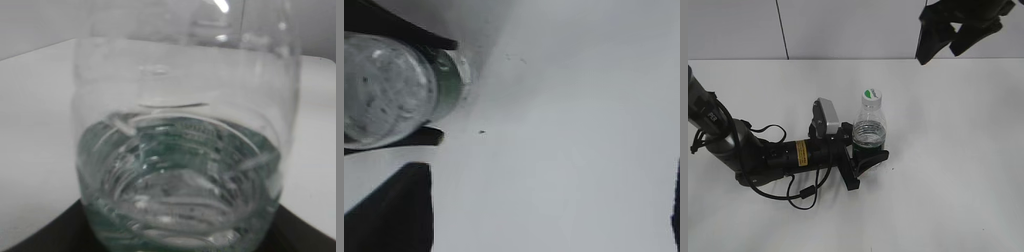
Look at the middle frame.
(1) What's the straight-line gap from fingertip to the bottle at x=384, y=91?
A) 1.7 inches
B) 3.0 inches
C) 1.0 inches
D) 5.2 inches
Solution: D) 5.2 inches
